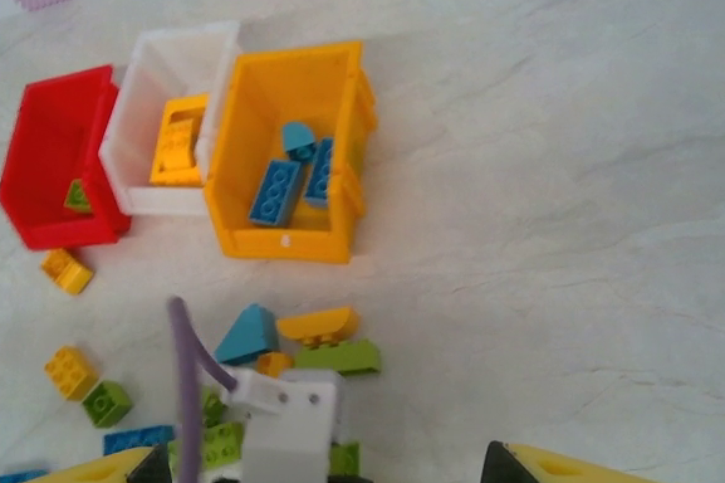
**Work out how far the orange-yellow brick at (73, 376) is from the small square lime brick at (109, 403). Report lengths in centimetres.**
5.4cm

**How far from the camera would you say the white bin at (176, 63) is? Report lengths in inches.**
20.4in

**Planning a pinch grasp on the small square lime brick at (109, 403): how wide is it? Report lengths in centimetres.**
3.9cm

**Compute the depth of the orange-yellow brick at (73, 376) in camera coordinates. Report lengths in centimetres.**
47.8cm

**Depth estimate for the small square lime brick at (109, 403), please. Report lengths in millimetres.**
456mm

